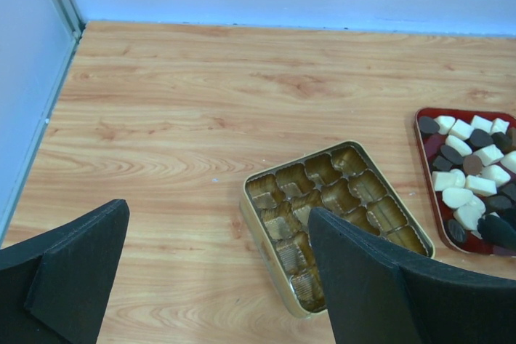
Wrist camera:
What's the distance from the claw tips to the glossy red tray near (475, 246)? -> 444 millimeters
What's the distance from the claw tips to the gold tin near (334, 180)? -> 318 millimeters
